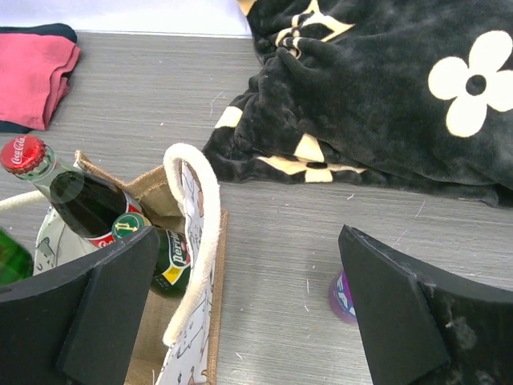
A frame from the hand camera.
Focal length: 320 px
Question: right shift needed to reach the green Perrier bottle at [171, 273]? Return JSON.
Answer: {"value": false}

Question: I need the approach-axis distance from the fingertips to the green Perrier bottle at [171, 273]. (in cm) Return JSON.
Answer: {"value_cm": 4.8}

